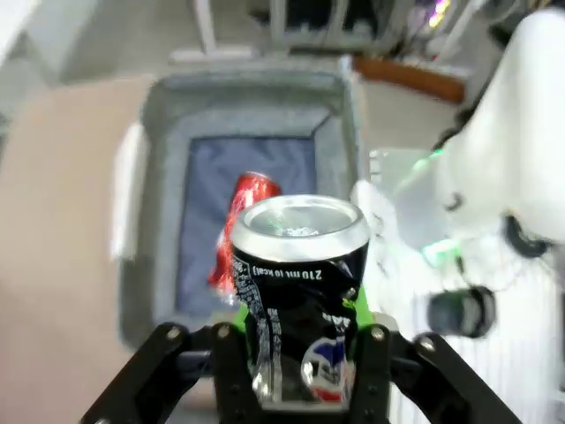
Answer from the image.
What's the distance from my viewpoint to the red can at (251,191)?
13.0 inches
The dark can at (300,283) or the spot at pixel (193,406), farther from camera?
the spot at pixel (193,406)
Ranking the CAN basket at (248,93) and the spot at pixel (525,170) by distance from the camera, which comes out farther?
the CAN basket at (248,93)
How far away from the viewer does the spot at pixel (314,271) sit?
4.0 inches
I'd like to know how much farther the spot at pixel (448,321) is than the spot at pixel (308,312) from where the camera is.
13.2 inches
